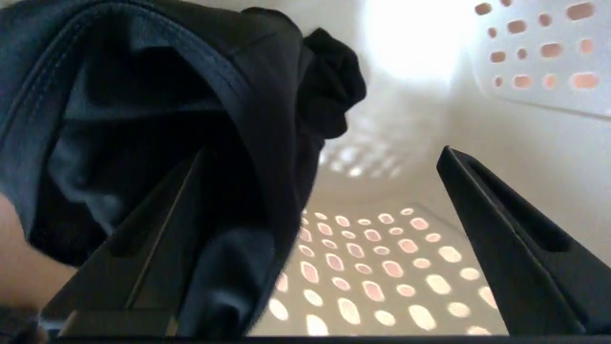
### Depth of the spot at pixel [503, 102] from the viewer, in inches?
Approximately 15 in

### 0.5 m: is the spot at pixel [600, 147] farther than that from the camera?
No

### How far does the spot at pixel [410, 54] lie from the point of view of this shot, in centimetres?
Approximately 43 cm

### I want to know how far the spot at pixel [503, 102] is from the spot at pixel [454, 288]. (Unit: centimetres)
Approximately 25 cm

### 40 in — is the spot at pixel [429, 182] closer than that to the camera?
Yes

